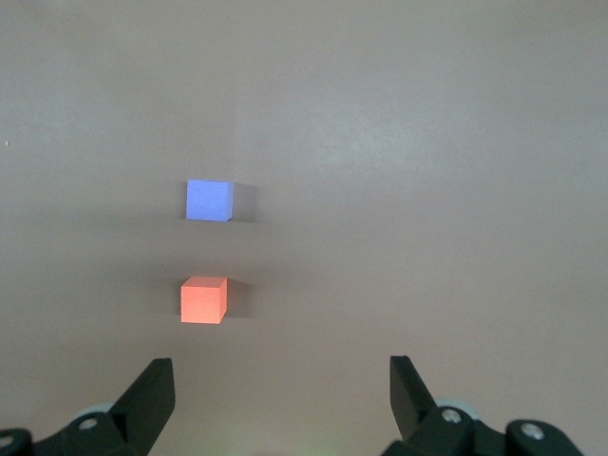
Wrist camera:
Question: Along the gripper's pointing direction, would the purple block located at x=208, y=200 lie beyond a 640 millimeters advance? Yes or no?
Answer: no

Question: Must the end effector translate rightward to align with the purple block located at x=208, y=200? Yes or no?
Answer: no

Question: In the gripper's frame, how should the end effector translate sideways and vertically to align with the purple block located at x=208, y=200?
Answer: left by 134 millimeters; up by 57 millimeters

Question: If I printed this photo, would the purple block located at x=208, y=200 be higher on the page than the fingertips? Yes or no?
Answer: yes

